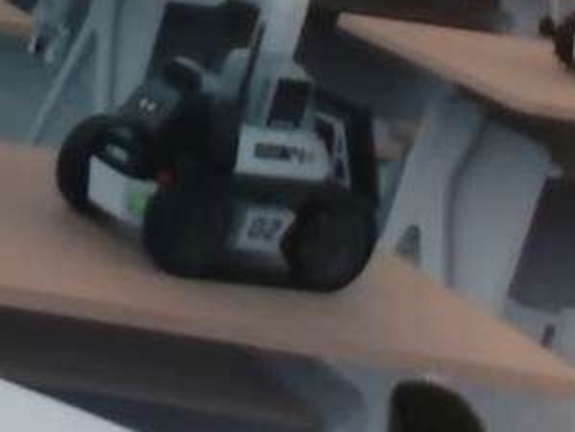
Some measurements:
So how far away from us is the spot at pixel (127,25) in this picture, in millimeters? 228
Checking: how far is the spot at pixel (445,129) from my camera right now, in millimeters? 211
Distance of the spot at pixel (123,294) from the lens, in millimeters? 226
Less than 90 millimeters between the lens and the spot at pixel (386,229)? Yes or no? no
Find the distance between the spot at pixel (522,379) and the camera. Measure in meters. 0.206
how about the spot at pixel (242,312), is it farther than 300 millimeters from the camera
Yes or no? no
